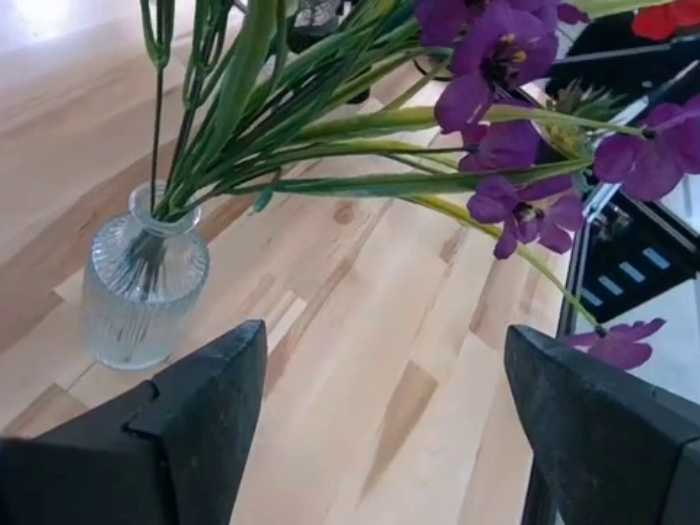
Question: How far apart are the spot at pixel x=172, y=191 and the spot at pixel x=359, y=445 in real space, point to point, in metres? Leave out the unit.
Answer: 0.219

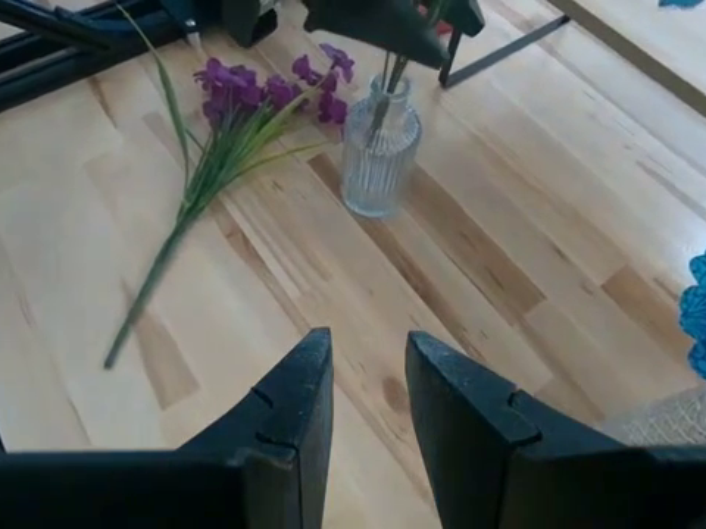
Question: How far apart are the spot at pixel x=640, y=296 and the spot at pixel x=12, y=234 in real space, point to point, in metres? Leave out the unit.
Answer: 0.533

